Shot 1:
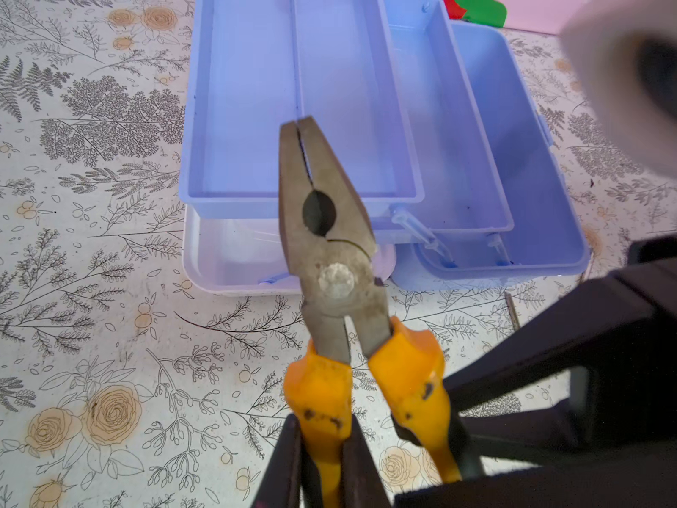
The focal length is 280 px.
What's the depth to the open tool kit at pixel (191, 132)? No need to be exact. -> I'd say 146 millimeters.
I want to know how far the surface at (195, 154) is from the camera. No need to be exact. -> Roughly 147 millimeters from the viewpoint.
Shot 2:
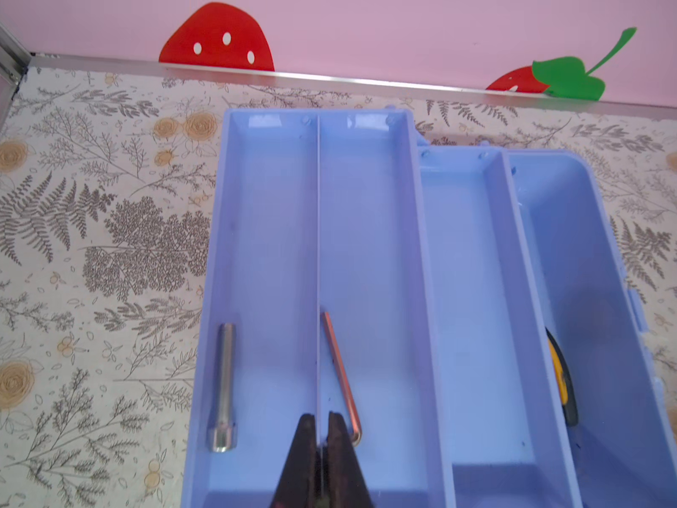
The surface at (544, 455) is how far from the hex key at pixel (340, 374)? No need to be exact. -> 139 millimeters or so.
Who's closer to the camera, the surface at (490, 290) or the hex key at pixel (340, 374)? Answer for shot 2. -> The closer one is the hex key at pixel (340, 374).
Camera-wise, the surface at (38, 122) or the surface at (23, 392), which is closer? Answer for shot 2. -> That would be the surface at (23, 392).
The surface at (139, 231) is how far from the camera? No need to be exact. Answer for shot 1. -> Maybe 249 millimeters.
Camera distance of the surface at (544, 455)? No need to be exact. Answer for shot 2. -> About 177 millimeters.
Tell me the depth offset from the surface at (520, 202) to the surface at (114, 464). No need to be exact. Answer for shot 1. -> That's about -125 millimeters.
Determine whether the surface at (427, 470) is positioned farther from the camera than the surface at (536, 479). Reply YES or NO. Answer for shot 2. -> NO.
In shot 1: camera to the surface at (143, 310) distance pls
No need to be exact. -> 227 millimeters or so.
